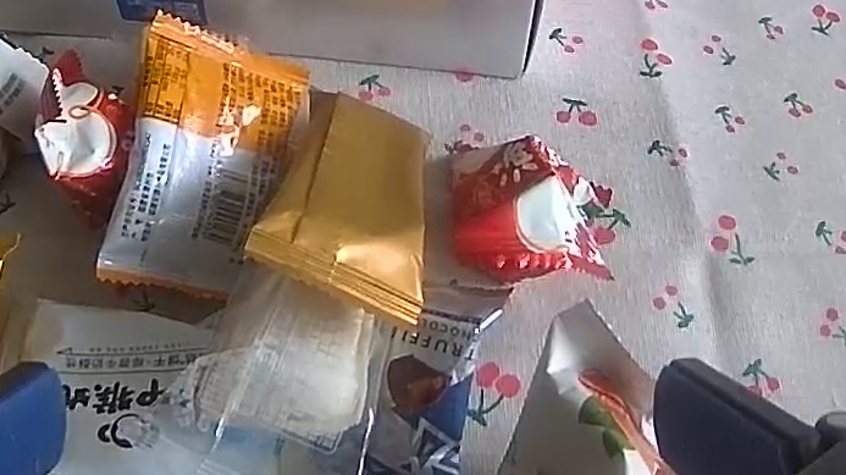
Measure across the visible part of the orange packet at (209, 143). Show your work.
Physical size ≈ 7.2 cm
Opposite edges: (179, 288), (231, 42)
Size in pixels = √((231 - 179)² + (288 - 42)²) = 251 px
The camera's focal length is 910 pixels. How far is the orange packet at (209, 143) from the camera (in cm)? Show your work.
Depth = focal length · physical size / size in pixels = 910 · 7.2 / 251 = 26.1 cm
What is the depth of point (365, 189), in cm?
22.3
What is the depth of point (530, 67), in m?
0.312
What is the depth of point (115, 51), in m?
0.318
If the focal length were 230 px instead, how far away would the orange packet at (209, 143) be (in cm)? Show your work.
Depth = focal length · physical size / size in pixels = 230 · 7.2 / 251 = 6.6 cm
